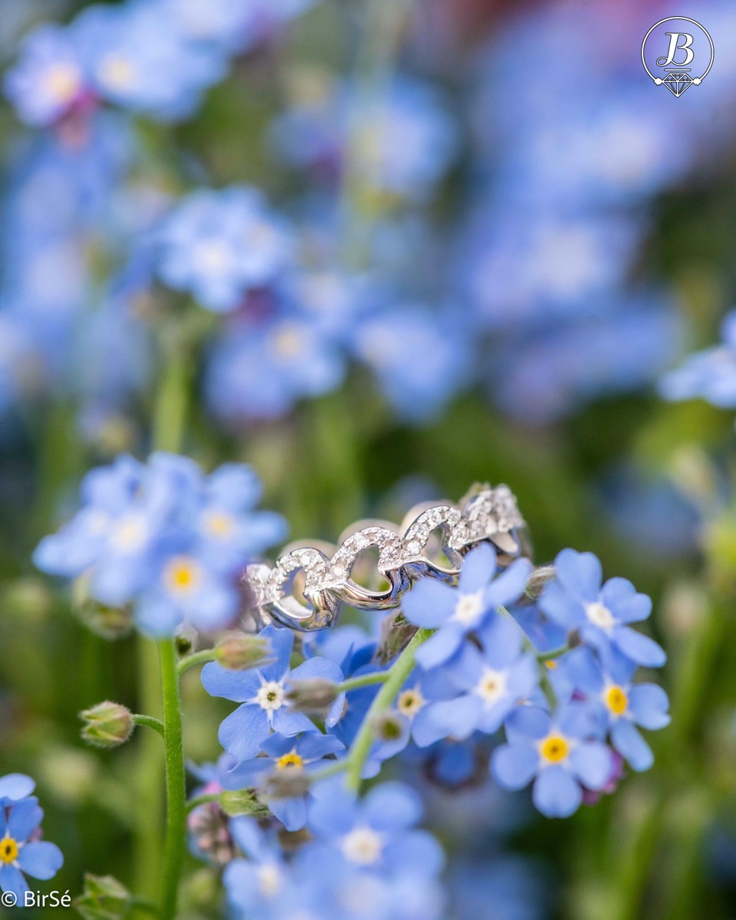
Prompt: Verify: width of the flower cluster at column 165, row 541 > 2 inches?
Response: No

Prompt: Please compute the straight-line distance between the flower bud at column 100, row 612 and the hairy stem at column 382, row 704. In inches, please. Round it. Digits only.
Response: 1

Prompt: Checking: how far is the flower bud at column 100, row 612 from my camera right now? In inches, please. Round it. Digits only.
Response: 5

